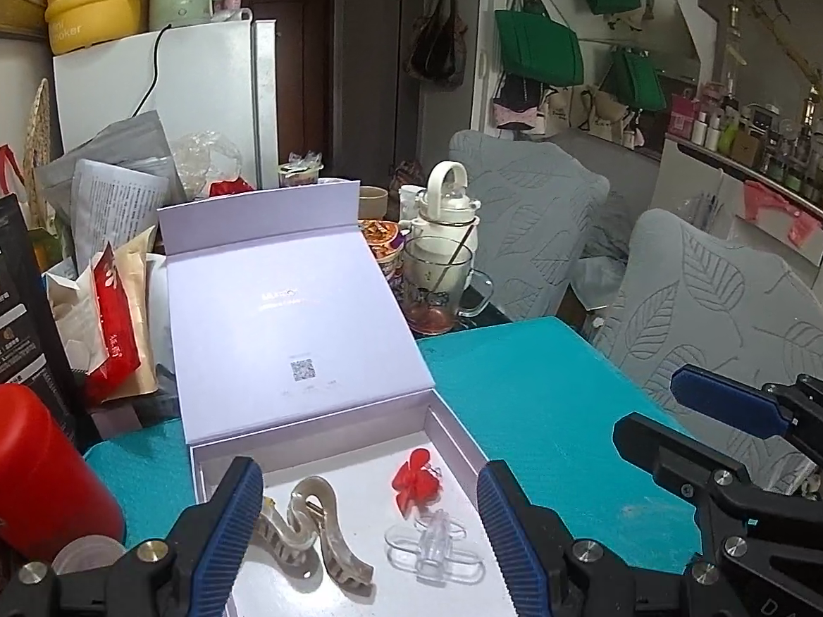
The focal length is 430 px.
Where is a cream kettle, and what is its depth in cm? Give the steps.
Location: (447, 211)
Endpoints: (417, 196), (477, 210)
Apparent size = sqrt((477 - 417)**2 + (210 - 196)**2) = 62 px
True size ~ 8.5 cm
Depth = focal length * true size / apparent size = 430 * 8.5 / 62 = 59.0 cm
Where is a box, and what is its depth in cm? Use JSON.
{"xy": [302, 370], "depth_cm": 37.3}
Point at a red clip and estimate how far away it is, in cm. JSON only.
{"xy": [416, 481], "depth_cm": 34.0}
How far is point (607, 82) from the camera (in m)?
1.747
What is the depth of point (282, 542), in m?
0.276
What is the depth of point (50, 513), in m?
0.223
